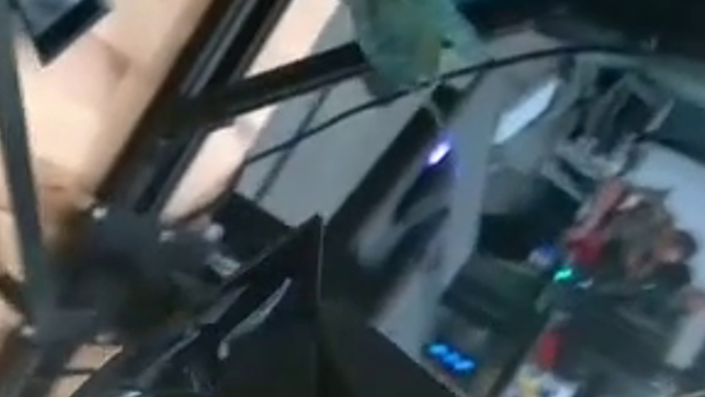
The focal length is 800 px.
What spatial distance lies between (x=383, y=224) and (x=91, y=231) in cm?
50.9

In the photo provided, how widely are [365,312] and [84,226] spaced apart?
467 mm

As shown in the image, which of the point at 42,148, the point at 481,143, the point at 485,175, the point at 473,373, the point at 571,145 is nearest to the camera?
the point at 42,148

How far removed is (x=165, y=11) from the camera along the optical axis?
0.563 meters

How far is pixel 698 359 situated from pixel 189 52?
4.221 m

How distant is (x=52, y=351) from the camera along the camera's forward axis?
0.627 meters

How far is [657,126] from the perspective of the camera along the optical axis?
516.7 centimetres

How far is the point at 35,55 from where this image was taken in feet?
1.541

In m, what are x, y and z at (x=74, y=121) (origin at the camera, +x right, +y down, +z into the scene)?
(-0.195, -0.054, 0.537)

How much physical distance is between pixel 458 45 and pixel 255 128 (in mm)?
327

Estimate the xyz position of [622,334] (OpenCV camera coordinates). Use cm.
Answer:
(134.8, 69.1, 426.7)

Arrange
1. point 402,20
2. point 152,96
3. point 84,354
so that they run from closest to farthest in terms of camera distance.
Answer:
point 402,20 < point 152,96 < point 84,354

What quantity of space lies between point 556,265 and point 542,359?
0.535 m

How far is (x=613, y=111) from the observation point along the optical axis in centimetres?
513.1

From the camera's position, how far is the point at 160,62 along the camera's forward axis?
0.586 metres

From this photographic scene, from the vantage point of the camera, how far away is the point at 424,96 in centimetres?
109.3

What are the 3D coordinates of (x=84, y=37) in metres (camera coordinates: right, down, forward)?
(-0.177, -0.106, 0.504)

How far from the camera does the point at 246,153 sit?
762 millimetres

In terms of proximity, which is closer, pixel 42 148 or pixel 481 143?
pixel 42 148

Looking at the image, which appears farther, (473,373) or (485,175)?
(473,373)

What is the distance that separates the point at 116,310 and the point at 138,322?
0.81 inches

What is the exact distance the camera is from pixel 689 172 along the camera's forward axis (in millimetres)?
4978
